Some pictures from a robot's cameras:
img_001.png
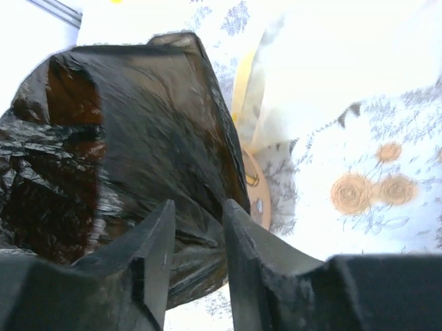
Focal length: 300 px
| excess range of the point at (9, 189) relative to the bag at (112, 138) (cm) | 13.2 |
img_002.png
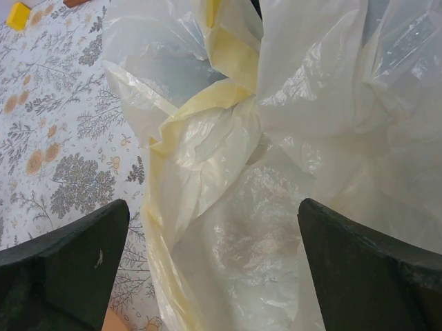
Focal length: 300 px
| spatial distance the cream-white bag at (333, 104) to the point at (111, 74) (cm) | 20.3 |
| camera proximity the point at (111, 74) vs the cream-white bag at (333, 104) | cream-white bag at (333, 104) |
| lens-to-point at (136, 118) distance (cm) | 27.0 |
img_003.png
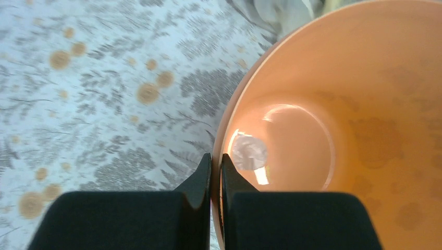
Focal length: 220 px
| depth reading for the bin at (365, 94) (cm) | 22.9 |
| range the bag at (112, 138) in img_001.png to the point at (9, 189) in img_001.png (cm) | 21.5 |
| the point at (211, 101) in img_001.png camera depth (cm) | 26.5 |
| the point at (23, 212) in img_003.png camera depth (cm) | 38.6 |
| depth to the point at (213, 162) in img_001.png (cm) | 24.1 |
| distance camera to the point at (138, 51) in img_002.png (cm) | 25.7 |
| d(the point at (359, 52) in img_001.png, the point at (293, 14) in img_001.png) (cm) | 16.7 |
